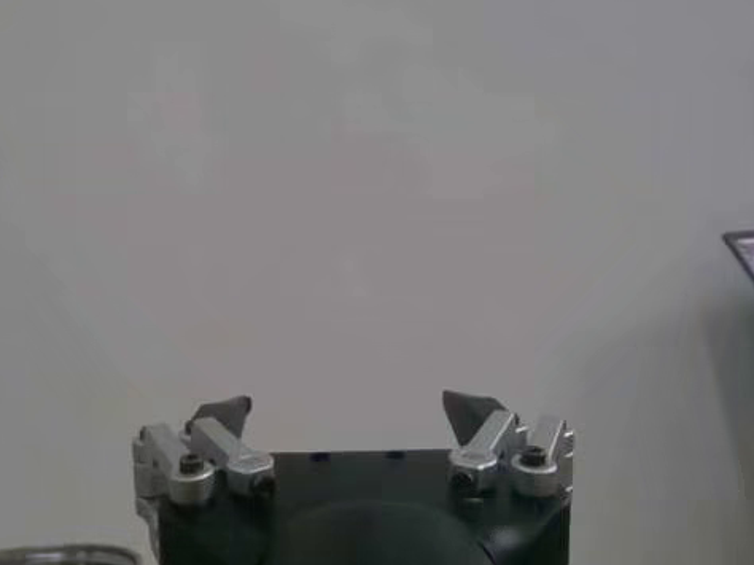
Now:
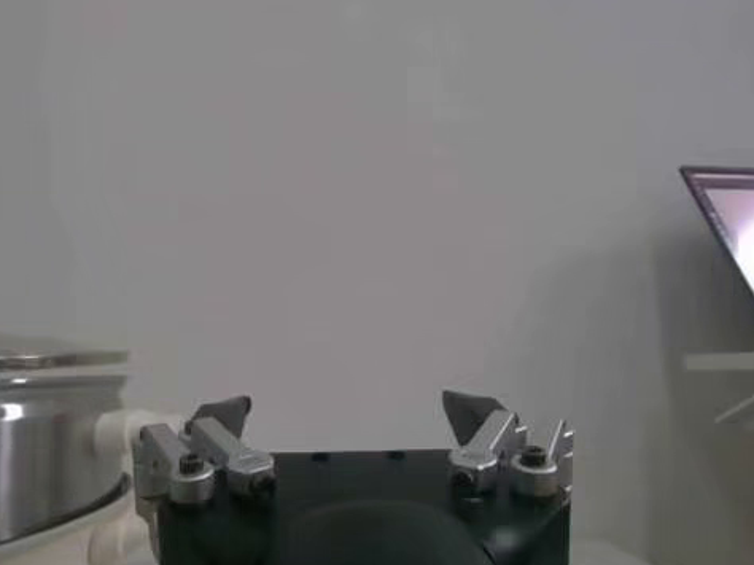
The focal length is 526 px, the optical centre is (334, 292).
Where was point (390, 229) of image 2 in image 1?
[413, 325]
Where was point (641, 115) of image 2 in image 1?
[673, 183]
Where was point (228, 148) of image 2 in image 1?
[239, 251]
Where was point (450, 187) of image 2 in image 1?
[474, 275]
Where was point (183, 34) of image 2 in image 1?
[189, 138]
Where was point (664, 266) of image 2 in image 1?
[716, 345]
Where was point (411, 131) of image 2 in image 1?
[428, 219]
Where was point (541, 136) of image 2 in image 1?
[567, 214]
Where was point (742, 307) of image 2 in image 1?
out of view
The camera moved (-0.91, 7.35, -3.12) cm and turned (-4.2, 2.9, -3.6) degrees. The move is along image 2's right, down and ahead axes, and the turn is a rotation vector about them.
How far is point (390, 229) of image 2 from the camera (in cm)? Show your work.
Same point in image 1: (413, 325)
Lens distortion: small
Corrected for the turn = (413, 325) rotated by (4.2, -2.9, 3.6) degrees = (385, 290)
Shift in y = 290 - 229 = 61 px
Pixels from centre = 290 - 292 = -2 px
Depth = (focal length · move down - pixels from centre · move ahead) / shift = (526 · 7.35 - (-2) · (-3.12)) / 61 = (3866.1 - 6.24) / 61 = 3859.86 / 61 = 63.3 cm
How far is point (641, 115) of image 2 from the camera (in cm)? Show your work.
Same point in image 1: (673, 183)
Lens distortion: small
Corrected for the turn = (673, 183) rotated by (4.2, -2.9, 3.6) degrees = (649, 167)
Shift in y = 167 - 115 = 52 px
Pixels from centre = 167 - 292 = -125 px
Depth = (focal length · move down - pixels from centre · move ahead) / shift = (526 · 7.35 - (-125) · (-3.12)) / 52 = (3866.1 - 390) / 52 = 3476.1 / 52 = 66.8 cm
